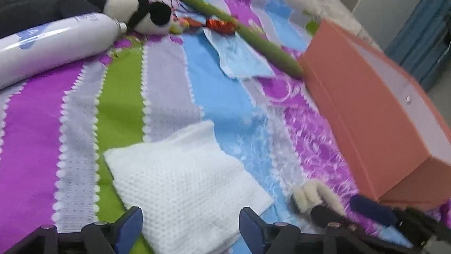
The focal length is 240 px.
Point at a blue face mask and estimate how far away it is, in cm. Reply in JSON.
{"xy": [241, 55], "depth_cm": 36.3}
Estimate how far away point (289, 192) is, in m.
0.232
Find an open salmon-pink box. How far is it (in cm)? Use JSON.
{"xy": [379, 120], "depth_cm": 22.5}
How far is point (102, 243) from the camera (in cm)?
8.0
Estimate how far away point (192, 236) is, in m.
0.177
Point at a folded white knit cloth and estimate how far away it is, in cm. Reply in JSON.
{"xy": [185, 192], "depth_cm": 19.3}
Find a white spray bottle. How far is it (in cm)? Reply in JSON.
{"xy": [36, 48], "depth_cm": 21.3}
